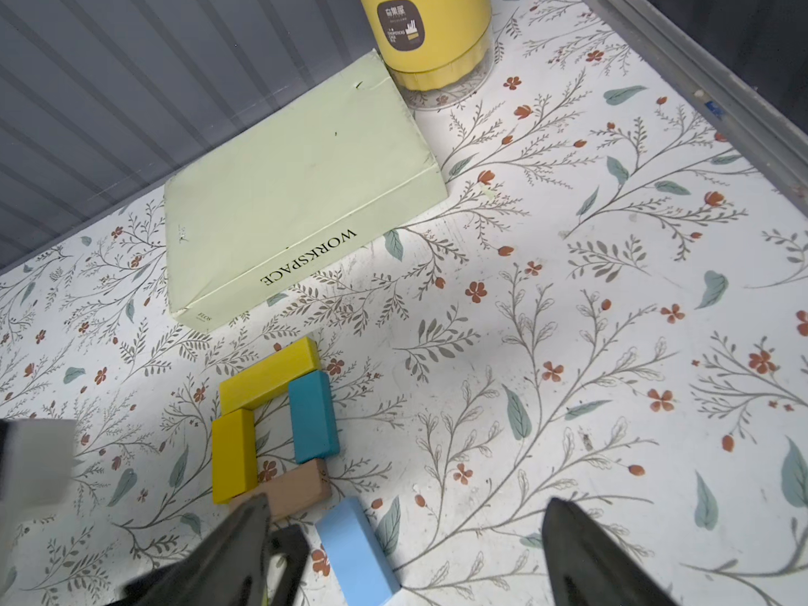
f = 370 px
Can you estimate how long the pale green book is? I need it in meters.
Around 0.272 metres
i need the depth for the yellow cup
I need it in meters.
Around 0.317 metres
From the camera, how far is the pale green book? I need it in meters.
Around 0.349 metres
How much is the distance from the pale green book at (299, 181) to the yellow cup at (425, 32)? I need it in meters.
Around 0.163 metres
